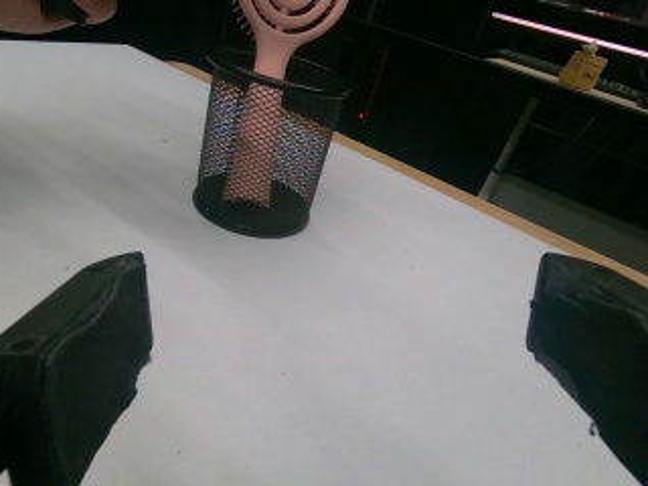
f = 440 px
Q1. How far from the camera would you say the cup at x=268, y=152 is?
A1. 25.6 centimetres

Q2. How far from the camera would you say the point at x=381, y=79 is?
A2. 179.5 centimetres

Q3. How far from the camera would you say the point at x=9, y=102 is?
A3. 35.0 centimetres

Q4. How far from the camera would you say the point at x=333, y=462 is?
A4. 16.5 centimetres

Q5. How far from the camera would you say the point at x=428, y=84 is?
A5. 169.0 centimetres

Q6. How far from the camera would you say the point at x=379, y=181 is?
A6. 43.4 centimetres

